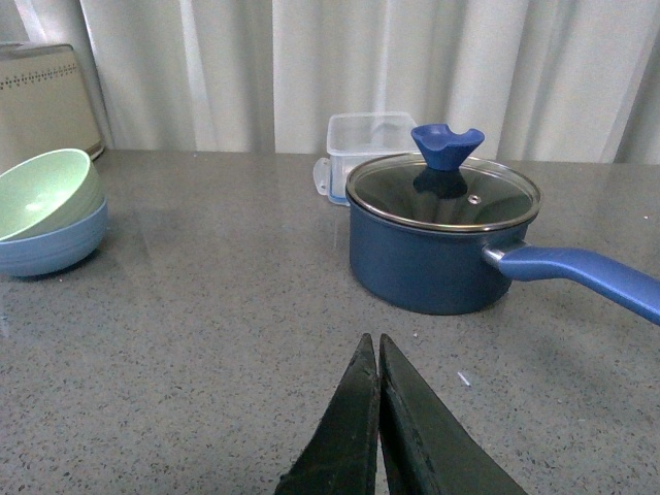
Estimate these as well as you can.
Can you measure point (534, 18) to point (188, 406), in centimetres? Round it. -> 70 cm
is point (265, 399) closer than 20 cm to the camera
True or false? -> false
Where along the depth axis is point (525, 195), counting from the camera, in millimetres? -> 347 mm
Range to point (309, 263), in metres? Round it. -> 0.43 m
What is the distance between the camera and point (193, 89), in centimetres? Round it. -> 69 cm
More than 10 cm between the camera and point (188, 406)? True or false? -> true
